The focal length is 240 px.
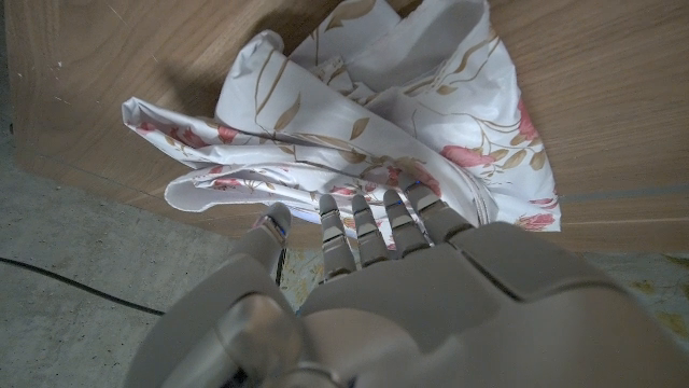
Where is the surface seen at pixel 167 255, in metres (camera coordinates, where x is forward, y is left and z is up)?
(0.906, 0.649, -0.192)

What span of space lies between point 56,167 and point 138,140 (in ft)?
1.381

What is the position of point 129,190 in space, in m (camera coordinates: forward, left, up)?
(0.643, 0.562, 0.025)

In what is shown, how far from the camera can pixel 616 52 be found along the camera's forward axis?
0.151 m

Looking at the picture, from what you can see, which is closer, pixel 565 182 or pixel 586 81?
pixel 586 81

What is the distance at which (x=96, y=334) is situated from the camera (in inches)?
29.08

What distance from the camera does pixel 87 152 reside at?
1.500ft

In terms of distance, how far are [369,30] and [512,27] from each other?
8.9 cm

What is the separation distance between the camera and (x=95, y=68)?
0.812 feet

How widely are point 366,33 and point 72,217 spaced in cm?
102.7

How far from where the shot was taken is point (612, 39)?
0.479 feet

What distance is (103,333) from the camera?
2.468ft

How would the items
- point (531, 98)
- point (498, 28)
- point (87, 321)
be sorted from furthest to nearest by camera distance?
1. point (87, 321)
2. point (531, 98)
3. point (498, 28)

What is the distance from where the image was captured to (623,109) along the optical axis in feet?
0.604

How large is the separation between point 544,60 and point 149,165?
58.8cm

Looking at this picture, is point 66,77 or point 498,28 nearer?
point 498,28

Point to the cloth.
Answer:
(366,119)

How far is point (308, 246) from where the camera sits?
0.881m
